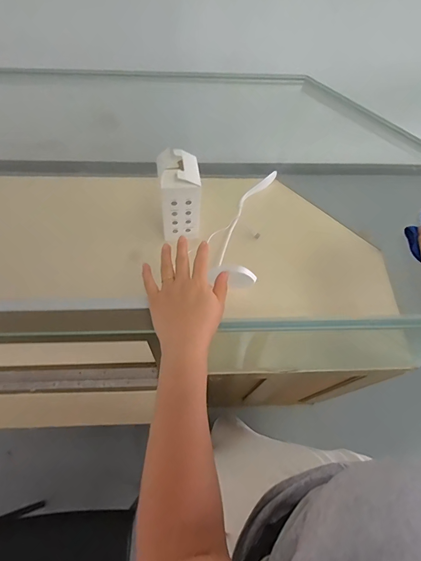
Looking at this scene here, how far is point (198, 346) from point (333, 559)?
0.251 m

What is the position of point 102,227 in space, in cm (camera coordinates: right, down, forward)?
(-34.3, -17.0, 107.8)

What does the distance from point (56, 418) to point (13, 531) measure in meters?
0.403

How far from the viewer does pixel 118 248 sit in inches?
43.60

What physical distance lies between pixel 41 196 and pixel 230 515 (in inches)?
36.86

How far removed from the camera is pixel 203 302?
1.415 feet

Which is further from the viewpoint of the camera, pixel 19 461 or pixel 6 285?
pixel 19 461

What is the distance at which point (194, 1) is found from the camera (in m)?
1.768

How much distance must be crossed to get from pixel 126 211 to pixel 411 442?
103.7 centimetres

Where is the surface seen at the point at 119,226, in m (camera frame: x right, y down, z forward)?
(-0.291, -0.174, 1.093)

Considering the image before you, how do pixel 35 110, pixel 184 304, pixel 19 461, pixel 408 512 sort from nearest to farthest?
pixel 408 512 → pixel 184 304 → pixel 35 110 → pixel 19 461

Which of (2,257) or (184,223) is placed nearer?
(184,223)

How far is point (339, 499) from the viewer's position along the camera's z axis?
0.225 m

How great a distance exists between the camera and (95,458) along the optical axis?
1439 mm

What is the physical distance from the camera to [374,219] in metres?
0.865

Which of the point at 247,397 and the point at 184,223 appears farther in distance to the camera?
the point at 247,397

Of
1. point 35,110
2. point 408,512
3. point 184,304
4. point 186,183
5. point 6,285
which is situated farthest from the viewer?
point 35,110

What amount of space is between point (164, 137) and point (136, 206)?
247 mm

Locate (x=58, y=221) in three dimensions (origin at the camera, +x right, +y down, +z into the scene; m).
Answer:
(-0.462, -0.179, 1.034)

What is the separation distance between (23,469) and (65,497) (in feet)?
0.637

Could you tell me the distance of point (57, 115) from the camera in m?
1.047

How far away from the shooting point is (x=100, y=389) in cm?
69.9

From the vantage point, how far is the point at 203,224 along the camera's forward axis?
107.9 cm
